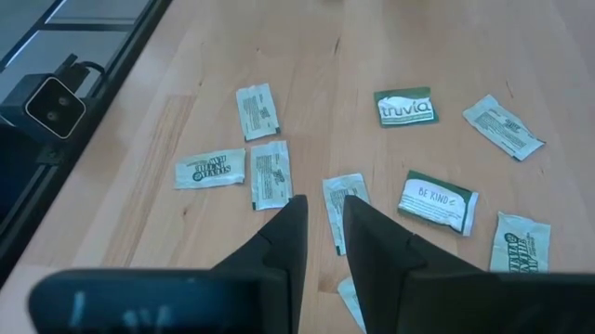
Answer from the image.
Quick one: the point at <269, 85> or the point at <247, 173>, which is farther out from the camera? The point at <269, 85>
From the camera's point of view, is the white packet @ <336, 193> more than 5 in away? True or false? True
Estimate the distance between the camera and the point at <350, 242>. Roughly 3.9 in
Say the depth of the point at <176, 157>. Roughly 10.7 in
